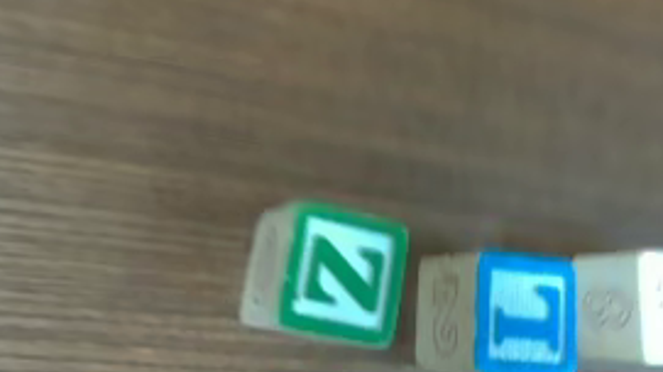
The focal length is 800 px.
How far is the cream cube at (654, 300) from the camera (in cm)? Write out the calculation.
True size ≈ 3.0 cm
Edges: (654, 250), (654, 363)
Size in the image = 363 − 250 = 113 px
Depth = focal length × true size / size in the image = 800 × 3.0 / 113 = 21.2 cm
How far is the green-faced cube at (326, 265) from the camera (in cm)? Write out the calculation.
True size ≈ 3.0 cm
Edges: (314, 335), (337, 208)
Size in the image = √((337 − 314)² + (335 − 208)²) = 129 px
Depth = focal length × true size / size in the image = 800 × 3.0 / 129 = 18.6 cm
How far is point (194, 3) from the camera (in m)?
0.223
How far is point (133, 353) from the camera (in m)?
0.202
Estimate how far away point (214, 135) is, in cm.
21.8
